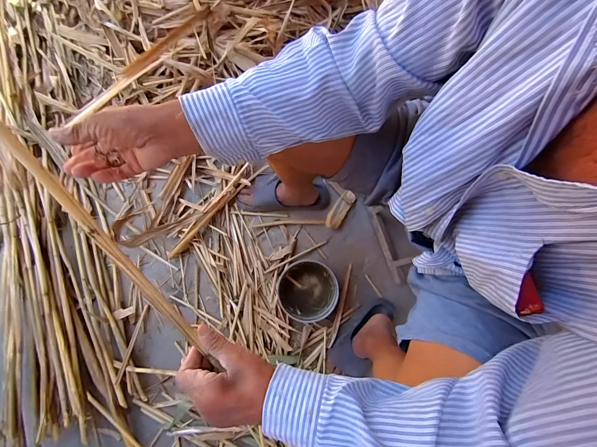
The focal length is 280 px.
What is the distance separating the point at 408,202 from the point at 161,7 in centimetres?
92.6

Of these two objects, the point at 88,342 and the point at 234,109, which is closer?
the point at 234,109

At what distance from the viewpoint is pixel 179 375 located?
0.977ft

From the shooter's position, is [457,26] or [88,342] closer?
[457,26]

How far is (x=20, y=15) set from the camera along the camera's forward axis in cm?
95.9

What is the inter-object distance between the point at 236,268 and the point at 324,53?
2.013 feet

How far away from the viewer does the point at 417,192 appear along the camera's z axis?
32.5 centimetres

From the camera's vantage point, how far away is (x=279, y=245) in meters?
0.83

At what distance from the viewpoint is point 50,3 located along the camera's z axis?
98.1cm

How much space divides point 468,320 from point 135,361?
0.80m

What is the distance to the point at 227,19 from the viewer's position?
78.2 centimetres

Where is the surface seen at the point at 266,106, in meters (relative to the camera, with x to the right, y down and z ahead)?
(-0.037, -0.135, 0.322)

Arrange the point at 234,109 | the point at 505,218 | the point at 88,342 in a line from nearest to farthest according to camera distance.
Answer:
the point at 505,218
the point at 234,109
the point at 88,342

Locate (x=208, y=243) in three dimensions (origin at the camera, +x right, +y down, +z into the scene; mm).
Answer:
(-268, 60, 835)

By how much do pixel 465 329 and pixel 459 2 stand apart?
38.3 centimetres

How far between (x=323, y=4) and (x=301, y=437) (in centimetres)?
97.7

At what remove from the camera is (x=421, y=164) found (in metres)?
0.30

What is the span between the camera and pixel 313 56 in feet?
1.04

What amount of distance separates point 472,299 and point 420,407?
0.20m

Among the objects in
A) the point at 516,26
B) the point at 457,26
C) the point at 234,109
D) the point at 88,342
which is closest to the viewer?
the point at 516,26

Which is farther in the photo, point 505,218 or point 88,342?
point 88,342

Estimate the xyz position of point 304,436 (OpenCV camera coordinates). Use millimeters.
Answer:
(6, 210, 275)

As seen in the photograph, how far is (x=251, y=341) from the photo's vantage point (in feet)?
2.49
